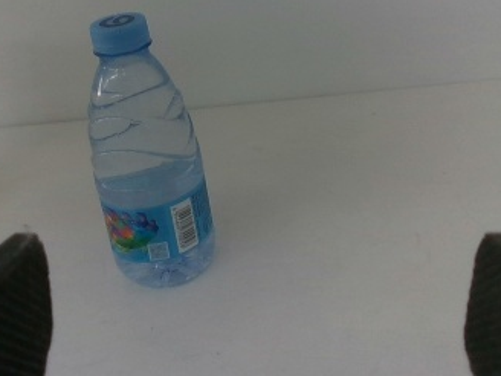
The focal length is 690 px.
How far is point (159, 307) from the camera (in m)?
0.402
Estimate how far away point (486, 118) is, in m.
0.564
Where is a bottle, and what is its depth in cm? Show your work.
Position in the image: (147, 159)
Edge pixels: (121, 14), (168, 286)
Size in pixels = sqrt((168 - 121)**2 + (286 - 14)**2) = 276 px
Physical size ~ 16.6 cm
Depth = focal length * physical size / size in pixels = 690 * 16.6 / 276 = 41.5 cm
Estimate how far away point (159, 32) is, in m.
0.639
